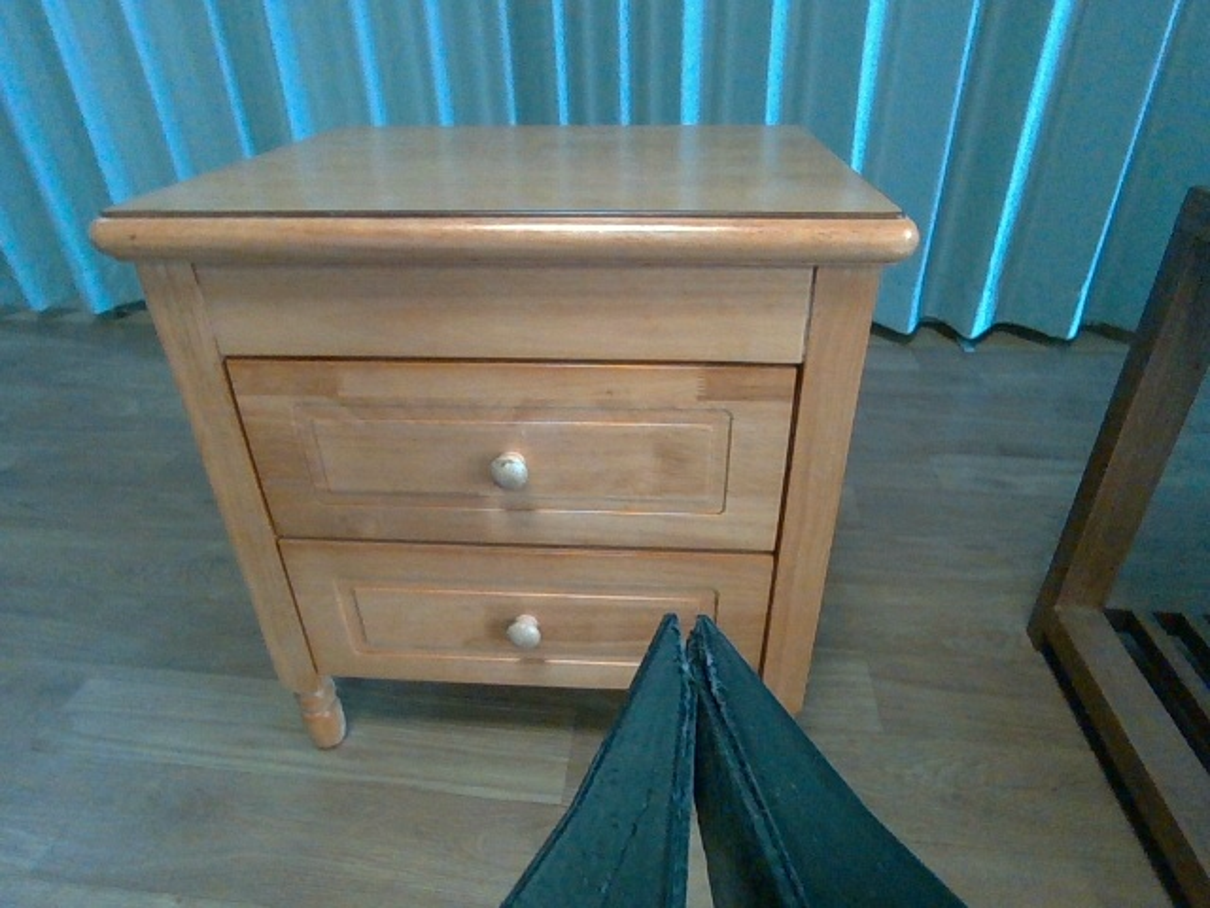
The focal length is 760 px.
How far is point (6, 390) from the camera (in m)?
1.405
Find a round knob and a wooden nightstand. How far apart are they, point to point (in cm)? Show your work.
Round knob: at (522, 632), depth ~ 57.5 cm
Wooden nightstand: at (518, 383), depth ~ 48.1 cm
Offset across the image ~ 18.1 cm
Depth offset = 57.5 - 48.1 = 9.4 cm
Total distance = sqrt(offset across the image**2 + depth offset**2) = sqrt(18.1**2 + 9.4**2) = 20.4 cm
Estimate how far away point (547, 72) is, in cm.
134.1
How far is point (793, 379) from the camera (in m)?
0.467
